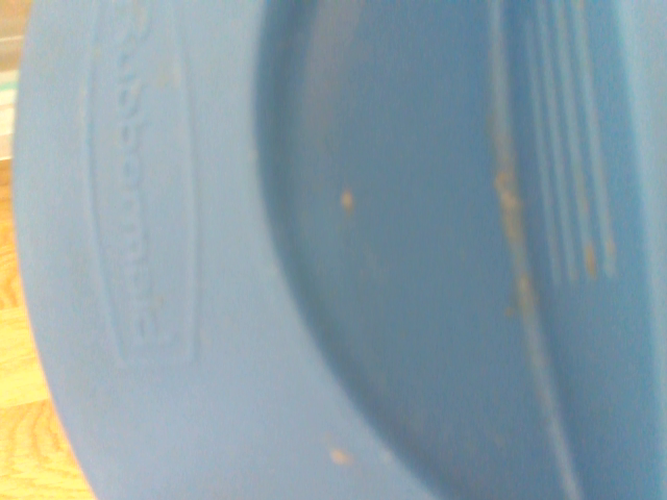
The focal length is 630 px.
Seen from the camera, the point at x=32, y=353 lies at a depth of 32.7 centimetres.
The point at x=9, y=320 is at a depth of 33.1 centimetres.
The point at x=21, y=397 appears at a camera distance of 32.0 centimetres.
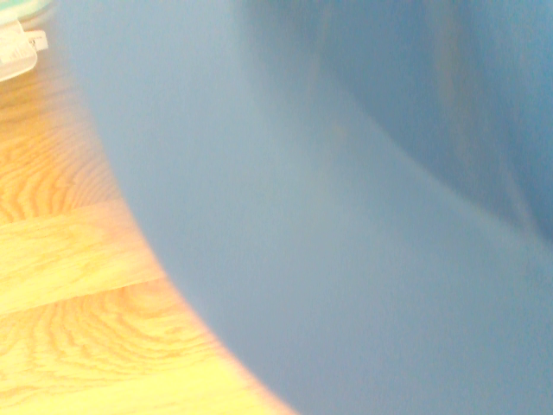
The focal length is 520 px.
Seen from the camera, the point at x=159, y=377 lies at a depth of 28.5 centimetres.
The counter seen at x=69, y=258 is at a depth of 30.0 centimetres.
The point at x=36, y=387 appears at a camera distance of 28.8 centimetres.
